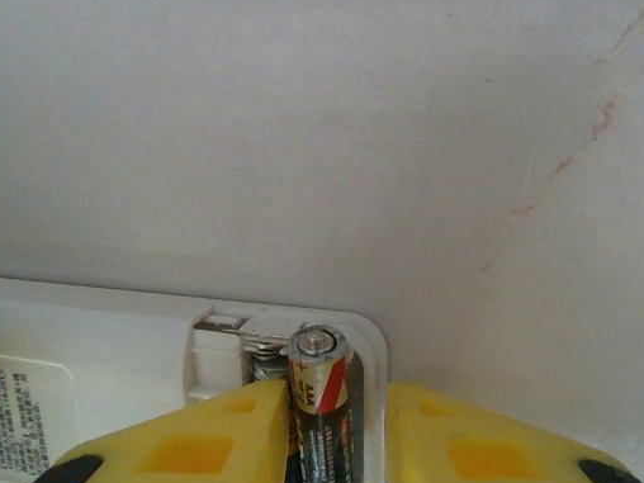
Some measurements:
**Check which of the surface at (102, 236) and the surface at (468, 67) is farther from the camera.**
surface at (102, 236)

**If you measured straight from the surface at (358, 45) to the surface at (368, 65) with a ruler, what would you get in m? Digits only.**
0.004

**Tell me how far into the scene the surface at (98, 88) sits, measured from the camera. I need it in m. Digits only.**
0.106

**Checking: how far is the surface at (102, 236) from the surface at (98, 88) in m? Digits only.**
0.033

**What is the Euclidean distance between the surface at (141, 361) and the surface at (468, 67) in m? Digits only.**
0.082

